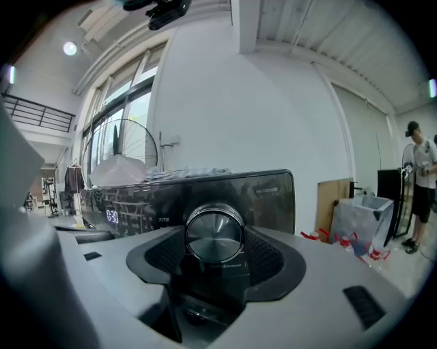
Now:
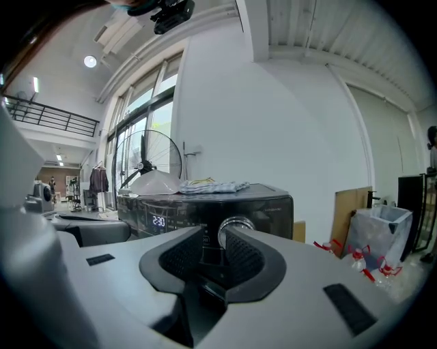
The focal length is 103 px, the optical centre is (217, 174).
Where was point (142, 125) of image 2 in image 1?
[118, 117]
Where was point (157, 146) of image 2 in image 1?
[131, 137]
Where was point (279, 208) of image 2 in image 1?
[275, 188]
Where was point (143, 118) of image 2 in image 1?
[120, 110]
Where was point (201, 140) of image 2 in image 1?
[179, 130]
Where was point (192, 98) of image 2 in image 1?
[171, 87]
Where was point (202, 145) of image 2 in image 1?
[180, 135]
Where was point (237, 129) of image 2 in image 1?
[218, 119]
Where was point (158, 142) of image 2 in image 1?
[132, 131]
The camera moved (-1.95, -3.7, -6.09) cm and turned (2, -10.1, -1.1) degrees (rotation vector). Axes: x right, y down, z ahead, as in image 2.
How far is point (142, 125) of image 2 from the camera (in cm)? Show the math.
Same point in image 1: (118, 117)
Lens distortion: too large to triangulate
Estimated depth ≈ 177.1 cm
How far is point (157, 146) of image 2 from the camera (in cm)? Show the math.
Same point in image 1: (131, 137)
Lens distortion: too large to triangulate
Estimated depth ≈ 113.8 cm
